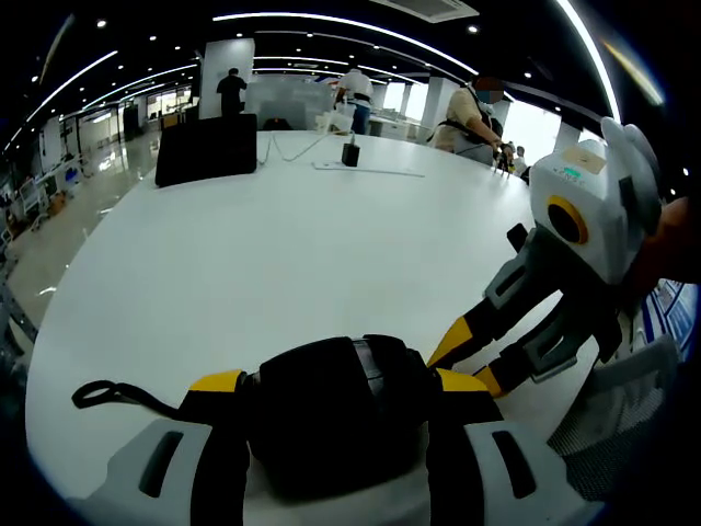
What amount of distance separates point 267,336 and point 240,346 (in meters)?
0.02

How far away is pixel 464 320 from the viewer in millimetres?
146

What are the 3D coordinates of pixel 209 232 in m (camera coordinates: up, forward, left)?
(0.043, 0.260, 0.174)

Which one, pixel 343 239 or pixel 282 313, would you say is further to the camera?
pixel 343 239

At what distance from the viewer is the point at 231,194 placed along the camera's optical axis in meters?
0.35

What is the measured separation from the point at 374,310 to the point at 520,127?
20.930ft

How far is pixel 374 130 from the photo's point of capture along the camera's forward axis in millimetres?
3170

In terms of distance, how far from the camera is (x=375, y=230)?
1.042 feet

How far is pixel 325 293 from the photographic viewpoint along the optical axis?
0.22 metres

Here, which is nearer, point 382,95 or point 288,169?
point 288,169

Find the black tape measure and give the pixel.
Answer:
[334, 412]

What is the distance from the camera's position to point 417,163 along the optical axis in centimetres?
71.7

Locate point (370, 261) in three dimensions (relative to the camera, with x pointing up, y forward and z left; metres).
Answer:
(0.006, 0.265, -0.029)

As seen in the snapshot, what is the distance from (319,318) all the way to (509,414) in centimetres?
19.6

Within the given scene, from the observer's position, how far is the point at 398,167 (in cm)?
62.2

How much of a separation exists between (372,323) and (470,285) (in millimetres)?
146

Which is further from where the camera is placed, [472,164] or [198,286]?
[472,164]

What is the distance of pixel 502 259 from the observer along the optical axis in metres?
0.32
